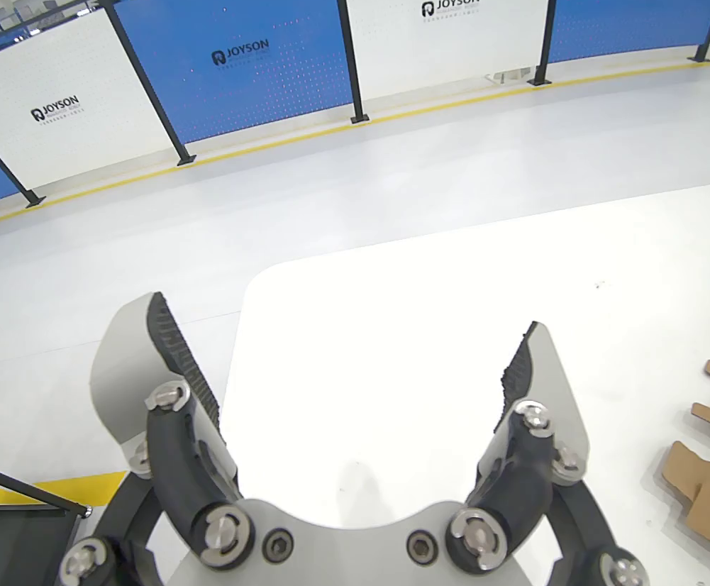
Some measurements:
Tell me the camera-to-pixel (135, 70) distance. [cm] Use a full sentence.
From the lens, pixel (135, 70) is about 205.7 centimetres away.
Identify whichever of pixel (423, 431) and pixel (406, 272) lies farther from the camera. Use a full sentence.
Of pixel (423, 431) and pixel (406, 272), the one farther from the camera is pixel (406, 272).
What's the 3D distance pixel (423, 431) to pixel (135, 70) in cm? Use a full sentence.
Pixel (423, 431) and pixel (135, 70) are 272.8 centimetres apart.
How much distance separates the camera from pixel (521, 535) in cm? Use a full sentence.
Relative to the camera, pixel (521, 535) sits at a depth of 6.2 centimetres.
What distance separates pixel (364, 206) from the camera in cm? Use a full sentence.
The camera sees pixel (364, 206) at a depth of 168.3 centimetres.
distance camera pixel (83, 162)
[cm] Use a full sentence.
The z-distance from the camera to pixel (83, 162) is 232.6 centimetres.
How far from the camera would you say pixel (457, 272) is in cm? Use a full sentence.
From the lens, pixel (457, 272) is about 38.1 centimetres away.
